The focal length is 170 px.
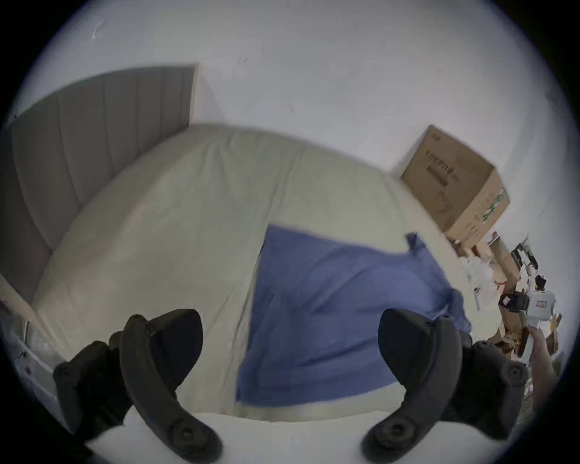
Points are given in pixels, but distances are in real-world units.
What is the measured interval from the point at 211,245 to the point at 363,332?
329 mm

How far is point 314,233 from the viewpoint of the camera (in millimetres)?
404

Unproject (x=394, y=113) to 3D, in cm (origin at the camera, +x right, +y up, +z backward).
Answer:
(65.1, 75.0, -77.4)

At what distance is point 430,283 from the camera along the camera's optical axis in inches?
15.87

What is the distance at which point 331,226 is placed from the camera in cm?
44.2

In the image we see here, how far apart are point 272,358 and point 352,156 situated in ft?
3.801

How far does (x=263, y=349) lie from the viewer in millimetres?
212

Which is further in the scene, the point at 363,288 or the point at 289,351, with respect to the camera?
the point at 363,288

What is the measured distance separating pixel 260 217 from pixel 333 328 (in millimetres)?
277

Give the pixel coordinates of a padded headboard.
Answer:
(95, 156)

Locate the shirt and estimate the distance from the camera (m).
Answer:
(329, 314), 0.275 m

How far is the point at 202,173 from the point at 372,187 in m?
0.704

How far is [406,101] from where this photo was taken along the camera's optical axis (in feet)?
2.291

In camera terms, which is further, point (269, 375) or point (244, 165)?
point (244, 165)

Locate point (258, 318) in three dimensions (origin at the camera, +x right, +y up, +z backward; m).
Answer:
(-0.050, -0.133, -0.244)

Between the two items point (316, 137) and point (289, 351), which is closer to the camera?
point (289, 351)

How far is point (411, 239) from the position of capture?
50.9 centimetres

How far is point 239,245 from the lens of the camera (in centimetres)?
32.6

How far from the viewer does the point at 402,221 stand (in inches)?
23.45
